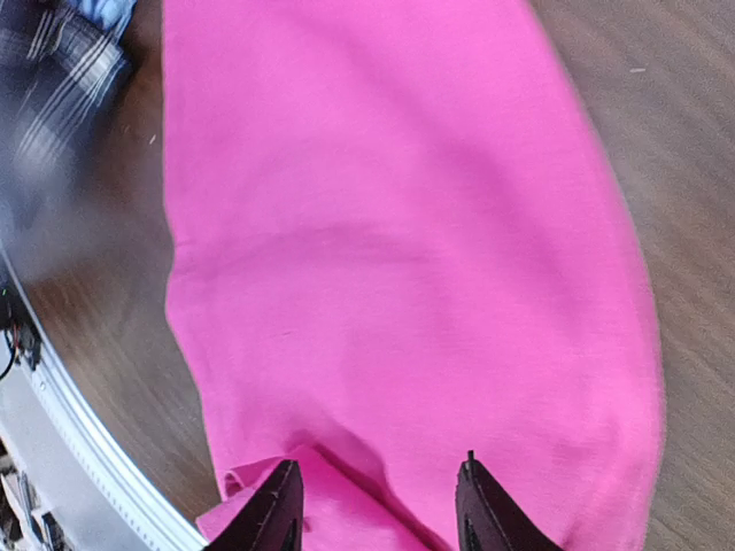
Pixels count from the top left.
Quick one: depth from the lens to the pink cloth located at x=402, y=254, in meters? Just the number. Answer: 0.182
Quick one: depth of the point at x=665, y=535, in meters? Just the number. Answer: 0.150
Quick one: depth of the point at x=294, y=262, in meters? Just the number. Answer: 0.198
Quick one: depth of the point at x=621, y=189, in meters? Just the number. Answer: 0.148
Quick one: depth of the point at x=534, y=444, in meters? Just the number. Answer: 0.165
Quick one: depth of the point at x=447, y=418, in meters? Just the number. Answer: 0.181
